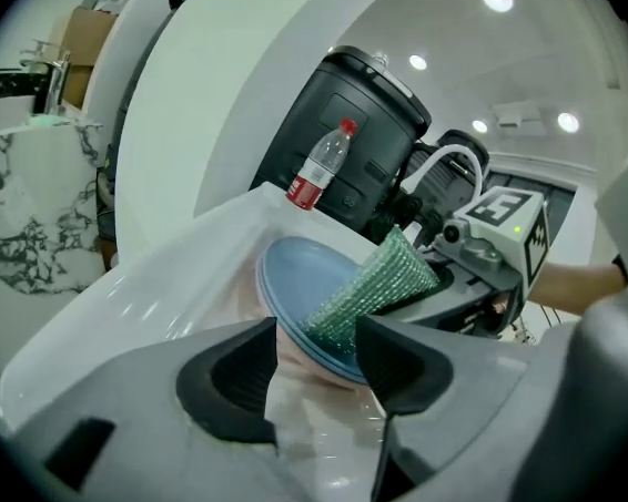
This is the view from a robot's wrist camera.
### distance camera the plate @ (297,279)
The camera is 9 inches from the plate @ (297,279).

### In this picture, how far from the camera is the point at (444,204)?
Depth: 29 inches.

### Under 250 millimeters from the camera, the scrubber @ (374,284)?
yes

